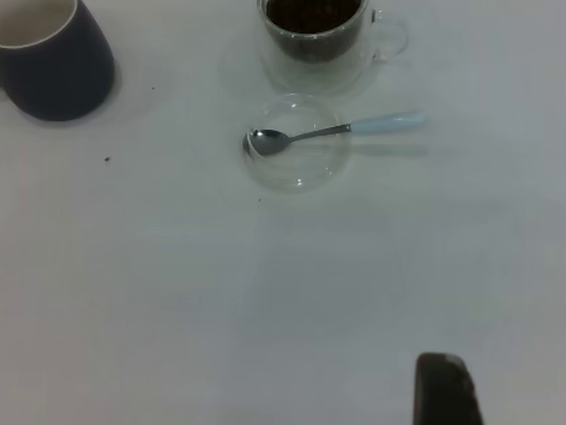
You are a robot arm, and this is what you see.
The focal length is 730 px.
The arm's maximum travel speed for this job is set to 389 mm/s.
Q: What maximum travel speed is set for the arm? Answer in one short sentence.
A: The maximum travel speed is 389 mm/s.
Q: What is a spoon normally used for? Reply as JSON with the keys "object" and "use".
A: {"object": "spoon", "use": "stirring, scooping or eating food and drinks"}
Q: how far is the surface at (545, 291) from the surface at (143, 258) in real life
(Unit: millimetres) Leave out the unit.
A: 287
Q: Distance from camera to the surface at (545, 291): does it exceed 300 mm? Yes or no?
A: Yes
Q: What distance separates the spoon located at (338, 131) from the camera (millimetres)? Leave out the unit.
A: 583
Q: Could you work out the distance between the surface at (342, 297) and the spoon located at (338, 131) (millimetres)? Leave out the unit.
A: 144
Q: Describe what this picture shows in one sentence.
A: A pale tabletop seen from above holds a dark cup, a clear glass cup with dark contents, and a spoon with a light blue handle lying across a round clear glass item.
